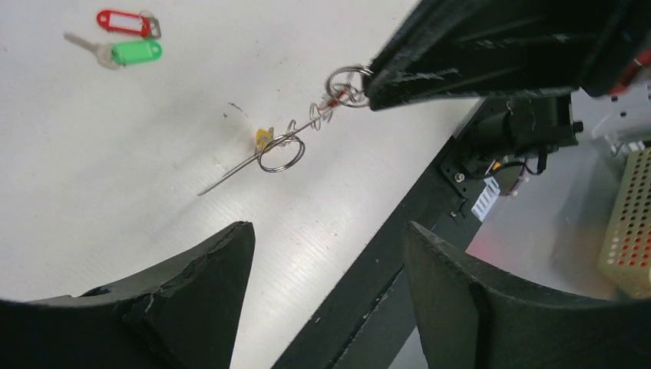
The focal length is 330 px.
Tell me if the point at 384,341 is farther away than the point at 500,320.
Yes
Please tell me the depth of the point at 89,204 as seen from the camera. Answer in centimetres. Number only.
31.9
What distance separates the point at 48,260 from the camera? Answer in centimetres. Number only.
30.3
